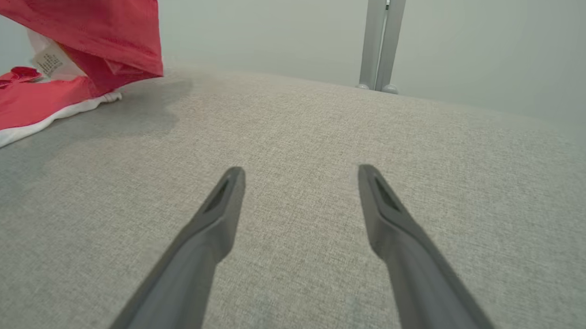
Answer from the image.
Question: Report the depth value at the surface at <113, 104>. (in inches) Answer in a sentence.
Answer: The camera sees the surface at <113, 104> at a depth of 13.3 inches.

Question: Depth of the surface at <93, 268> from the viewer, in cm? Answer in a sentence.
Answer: The camera sees the surface at <93, 268> at a depth of 17.3 centimeters.

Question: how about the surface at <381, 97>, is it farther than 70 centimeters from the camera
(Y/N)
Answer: N

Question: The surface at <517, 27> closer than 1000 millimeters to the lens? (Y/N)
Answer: Y

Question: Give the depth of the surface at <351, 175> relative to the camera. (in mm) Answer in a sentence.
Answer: In this image, the depth of the surface at <351, 175> is roughly 224 millimeters.

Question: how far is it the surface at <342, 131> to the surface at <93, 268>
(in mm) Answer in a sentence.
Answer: The straight-line distance between the surface at <342, 131> and the surface at <93, 268> is 221 millimeters.

